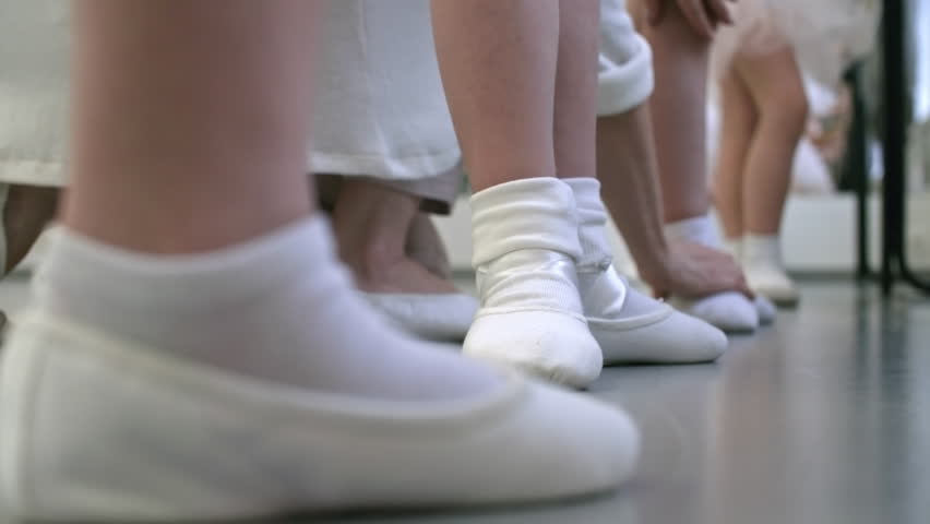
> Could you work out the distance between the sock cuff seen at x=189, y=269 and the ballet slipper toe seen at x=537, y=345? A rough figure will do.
About 21 cm apart.
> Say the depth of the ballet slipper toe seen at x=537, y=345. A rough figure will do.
Approximately 63 cm.
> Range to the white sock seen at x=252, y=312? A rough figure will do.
Close to 46 cm.
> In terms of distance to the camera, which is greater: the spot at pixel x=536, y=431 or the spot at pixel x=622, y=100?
the spot at pixel x=622, y=100
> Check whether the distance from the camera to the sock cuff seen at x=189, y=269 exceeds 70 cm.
No
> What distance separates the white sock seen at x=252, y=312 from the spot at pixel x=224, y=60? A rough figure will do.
Around 8 cm, point to point.
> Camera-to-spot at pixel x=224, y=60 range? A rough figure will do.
Close to 46 cm.
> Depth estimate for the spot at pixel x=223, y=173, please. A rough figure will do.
It's about 46 cm away.
